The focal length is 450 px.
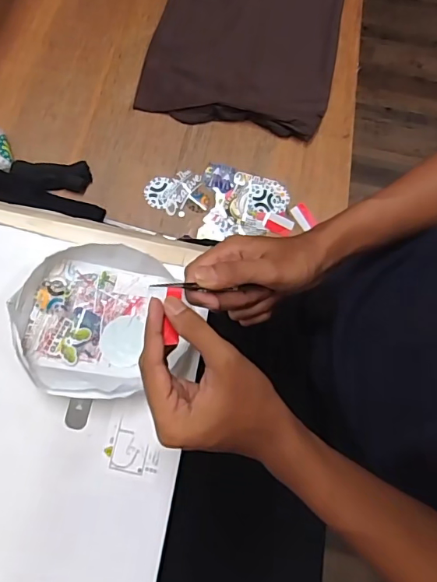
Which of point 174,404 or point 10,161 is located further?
point 10,161

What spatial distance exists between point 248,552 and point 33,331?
364 mm

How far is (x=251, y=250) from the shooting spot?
40.4 centimetres

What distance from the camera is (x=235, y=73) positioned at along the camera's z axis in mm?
768

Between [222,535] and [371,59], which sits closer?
[222,535]

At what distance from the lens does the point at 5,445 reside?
551 millimetres

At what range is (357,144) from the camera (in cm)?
162.1

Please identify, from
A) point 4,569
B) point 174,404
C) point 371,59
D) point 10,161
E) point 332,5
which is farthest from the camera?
point 371,59

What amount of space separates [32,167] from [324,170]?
504 millimetres

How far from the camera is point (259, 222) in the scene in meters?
0.750

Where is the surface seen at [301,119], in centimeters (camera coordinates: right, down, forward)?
(14.9, -31.2, 74.8)

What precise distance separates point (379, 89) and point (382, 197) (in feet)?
4.913

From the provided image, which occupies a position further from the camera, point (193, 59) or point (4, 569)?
point (193, 59)

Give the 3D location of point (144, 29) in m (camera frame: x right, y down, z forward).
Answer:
(-0.147, -0.519, 0.784)

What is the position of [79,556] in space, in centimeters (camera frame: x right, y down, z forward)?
(-14.1, 24.8, 54.7)

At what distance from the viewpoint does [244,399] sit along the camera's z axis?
1.190 feet

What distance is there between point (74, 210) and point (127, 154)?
132 millimetres

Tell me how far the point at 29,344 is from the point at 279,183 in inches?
18.13

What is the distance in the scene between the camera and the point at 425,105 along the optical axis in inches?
65.41

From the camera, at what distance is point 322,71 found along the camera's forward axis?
801mm

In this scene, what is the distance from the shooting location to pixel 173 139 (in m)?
0.766

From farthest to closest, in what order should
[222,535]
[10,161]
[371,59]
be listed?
[371,59] > [10,161] > [222,535]

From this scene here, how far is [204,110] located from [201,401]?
1.810ft
